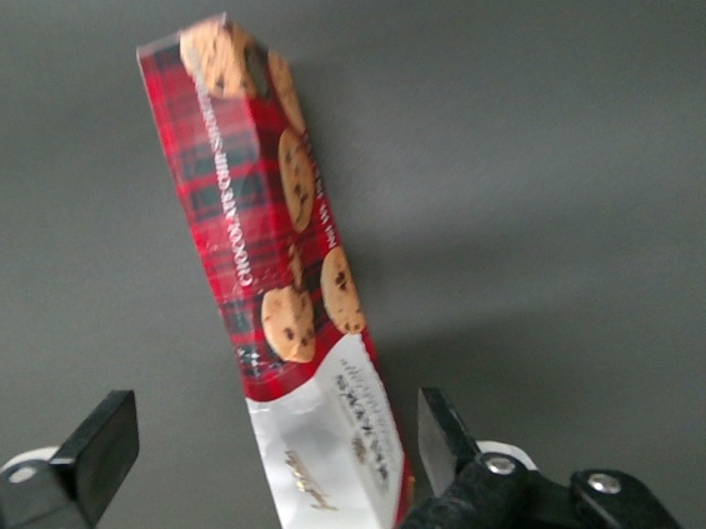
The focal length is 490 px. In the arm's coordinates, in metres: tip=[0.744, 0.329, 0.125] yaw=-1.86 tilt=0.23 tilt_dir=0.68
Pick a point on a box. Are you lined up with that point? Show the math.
Box: at (270, 254)
Spot straight below the gripper: (285, 374)
Offset right in the picture ≈ -0.005 m
Offset up in the picture ≈ 0.044 m
Picture right, in the arm's axes = (cos(yaw), sin(yaw)) = (cos(-1.86), sin(-1.86)) = (-0.285, -0.958)
Picture up, in the arm's axes = (-sin(yaw), cos(yaw)) = (0.958, -0.285)
Move = offset right × picture right + offset up × picture up = -0.005 × (-0.285, -0.958) + 0.044 × (0.958, -0.285) = (0.044, -0.008) m
New position = tip + move = (0.744, 0.329) + (0.044, -0.008) = (0.788, 0.321) m
Distance to move = √(0.044² + (-0.008)²) = 0.045 m
Lined up (within 0.02 m)? 0.045 ≥ 0.02, so no
